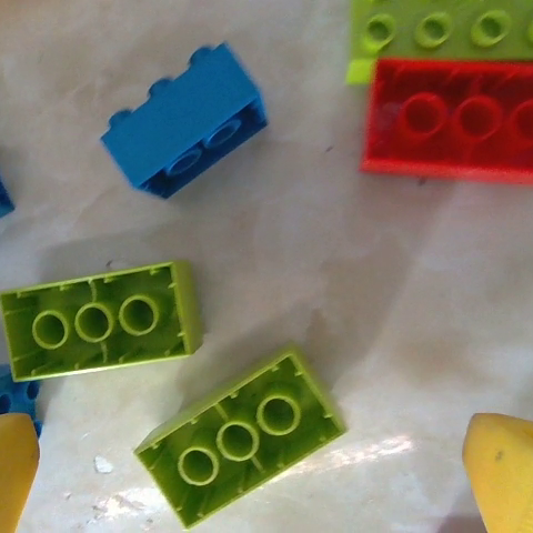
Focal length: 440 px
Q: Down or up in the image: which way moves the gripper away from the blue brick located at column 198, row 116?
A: Down
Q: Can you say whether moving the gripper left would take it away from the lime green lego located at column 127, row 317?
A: No
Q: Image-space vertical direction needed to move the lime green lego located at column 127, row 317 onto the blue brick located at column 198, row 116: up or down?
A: Up
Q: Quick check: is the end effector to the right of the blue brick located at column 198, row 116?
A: Yes
